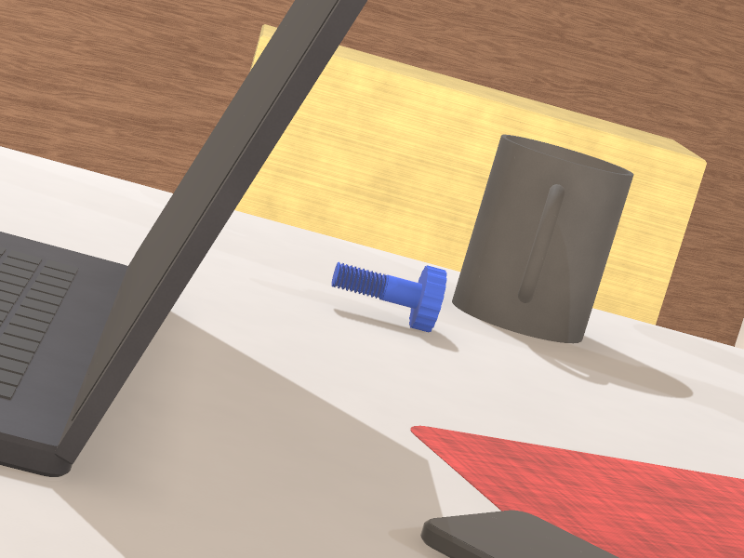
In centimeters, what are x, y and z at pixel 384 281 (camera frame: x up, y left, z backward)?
(-0.1, -0.7, -116.0)

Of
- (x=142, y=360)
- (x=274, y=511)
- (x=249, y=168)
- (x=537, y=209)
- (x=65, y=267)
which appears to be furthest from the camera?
(x=537, y=209)

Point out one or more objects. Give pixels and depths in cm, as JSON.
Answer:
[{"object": "mug", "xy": [541, 239], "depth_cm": 120.4}]

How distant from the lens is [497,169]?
1.263m

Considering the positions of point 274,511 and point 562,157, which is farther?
point 562,157

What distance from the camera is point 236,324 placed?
1.048m

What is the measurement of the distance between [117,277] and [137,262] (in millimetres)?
57

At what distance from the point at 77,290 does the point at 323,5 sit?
26.7 centimetres

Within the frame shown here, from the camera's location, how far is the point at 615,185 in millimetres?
1246

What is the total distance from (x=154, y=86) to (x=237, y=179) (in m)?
3.686

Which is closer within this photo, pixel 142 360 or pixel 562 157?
pixel 142 360

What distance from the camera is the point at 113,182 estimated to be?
54.08 inches

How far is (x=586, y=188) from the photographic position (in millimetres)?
1236

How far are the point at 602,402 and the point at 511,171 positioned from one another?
0.639ft

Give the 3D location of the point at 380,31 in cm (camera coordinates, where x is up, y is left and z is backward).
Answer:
(58.0, -2.1, -460.6)

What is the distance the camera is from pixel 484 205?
1.269 m

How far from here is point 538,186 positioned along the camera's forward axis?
48.70 inches

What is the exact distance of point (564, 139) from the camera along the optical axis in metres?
3.631
